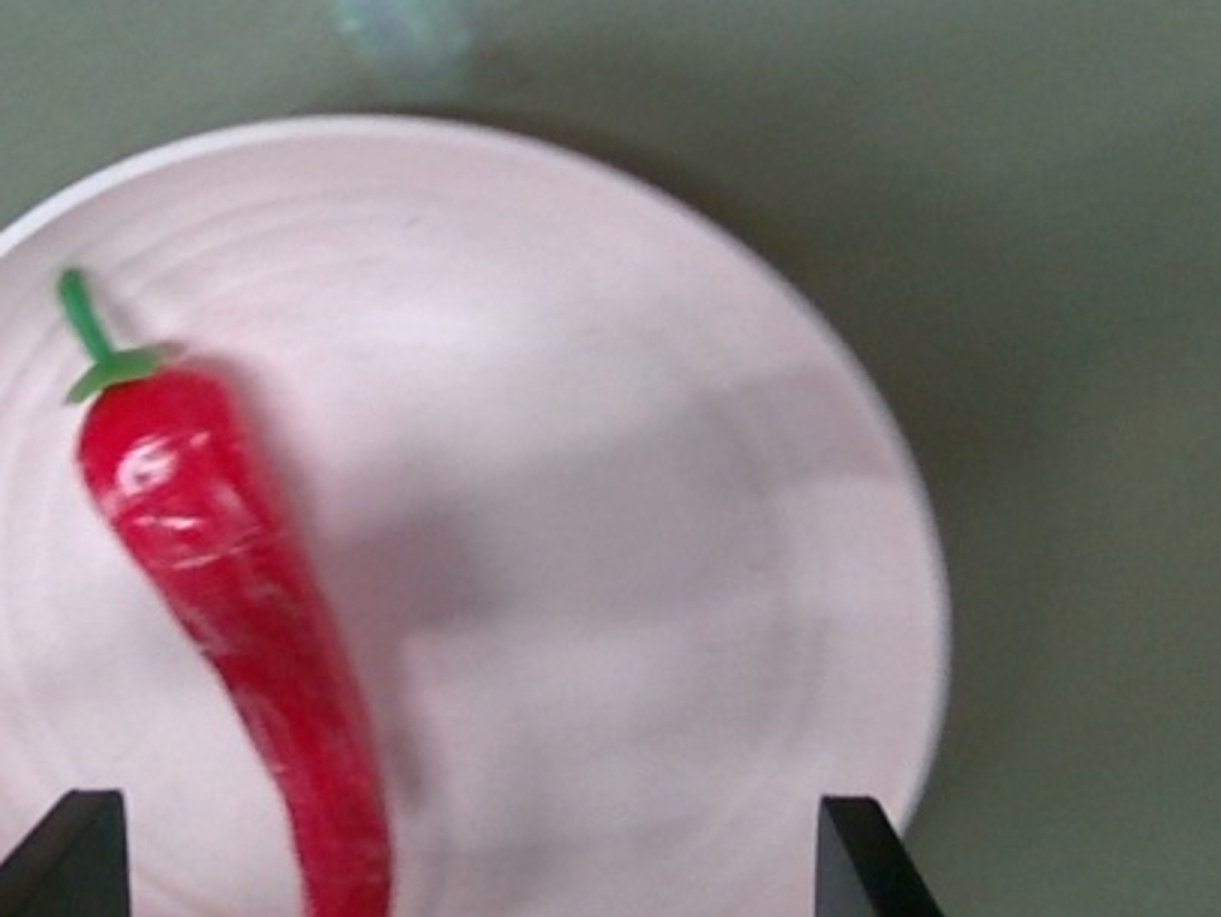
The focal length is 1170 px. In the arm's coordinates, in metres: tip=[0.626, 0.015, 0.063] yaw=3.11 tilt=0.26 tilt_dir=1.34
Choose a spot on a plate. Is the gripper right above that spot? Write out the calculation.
Plate: pixel (612, 503)
Going straight down, the gripper lands at: (511, 603)
Gap right in the image ≈ 0.019 m
Gap up in the image ≈ 0.021 m
Image right, in the arm's axes = (cos(yaw), sin(yaw)) = (cos(3.11), sin(3.11)) = (-1.000, 0.032)
Image up, in the arm's axes = (-sin(yaw), cos(yaw)) = (-0.032, -1.000)
Move = gap right * image right + gap up * image up = 0.019 * (-1.000, 0.032) + 0.021 * (-0.032, -1.000) = (-0.020, -0.020) m
Target = tip + move = (0.626, 0.015) + (-0.020, -0.020) = (0.606, -0.005) m
Length of the move = sqrt((-0.020)^2 + (-0.020)^2) = 0.028 m
Lined up (within 0.02 m)? 0.028 >= 0.02, so no
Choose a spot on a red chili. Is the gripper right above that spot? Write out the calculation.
Red chili: pixel (184, 488)
Going straight down, the gripper lands at: (511, 603)
Gap right in the image ≈ -0.055 m
Gap up in the image ≈ 0.029 m
Image right, in the arm's axes = (cos(yaw), sin(yaw)) = (cos(3.11), sin(3.11)) = (-1.000, 0.032)
Image up, in the arm's axes = (-sin(yaw), cos(yaw)) = (-0.032, -1.000)
Move = gap right * image right + gap up * image up = -0.055 * (-1.000, 0.032) + 0.029 * (-0.032, -1.000) = (0.054, -0.031) m
Target = tip + move = (0.626, 0.015) + (0.054, -0.031) = (0.680, -0.016) m
Length of the move = sqrt(0.054^2 + (-0.031)^2) = 0.062 m
Lined up (within 0.02 m)? 0.062 >= 0.02, so no
